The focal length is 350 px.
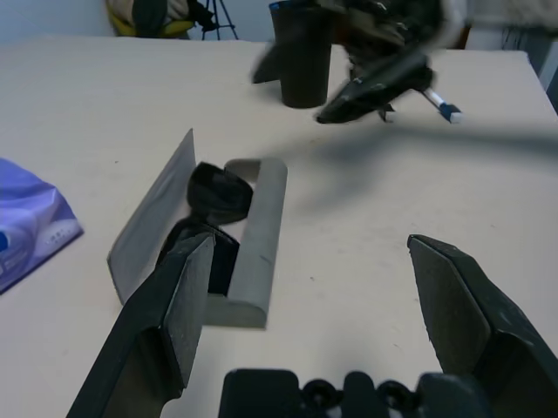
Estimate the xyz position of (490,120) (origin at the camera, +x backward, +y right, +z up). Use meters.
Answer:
(-0.377, 0.234, 0.098)

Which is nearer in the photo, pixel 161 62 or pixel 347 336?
pixel 347 336

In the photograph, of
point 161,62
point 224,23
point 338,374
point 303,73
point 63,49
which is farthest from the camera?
point 224,23

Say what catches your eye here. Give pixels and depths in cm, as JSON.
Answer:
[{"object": "white pen", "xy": [435, 104], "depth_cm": 41.6}]

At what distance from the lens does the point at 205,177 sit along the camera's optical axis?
0.275 metres

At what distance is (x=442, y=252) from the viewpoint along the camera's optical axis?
0.319 feet

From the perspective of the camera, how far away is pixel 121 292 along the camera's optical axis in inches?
7.26

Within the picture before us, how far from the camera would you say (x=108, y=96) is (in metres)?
0.521

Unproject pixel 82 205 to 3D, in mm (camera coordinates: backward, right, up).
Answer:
(-299, -173, 4)

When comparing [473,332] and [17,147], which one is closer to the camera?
[473,332]

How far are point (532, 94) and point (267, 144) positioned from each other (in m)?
0.345

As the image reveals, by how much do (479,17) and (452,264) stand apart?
9.56 inches

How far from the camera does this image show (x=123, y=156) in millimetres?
365

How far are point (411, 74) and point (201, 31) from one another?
2218 millimetres

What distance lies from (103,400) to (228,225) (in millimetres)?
202

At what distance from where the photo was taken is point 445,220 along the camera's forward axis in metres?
0.252

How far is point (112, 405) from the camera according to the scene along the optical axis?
6.1cm

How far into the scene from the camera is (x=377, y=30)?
0.849 feet
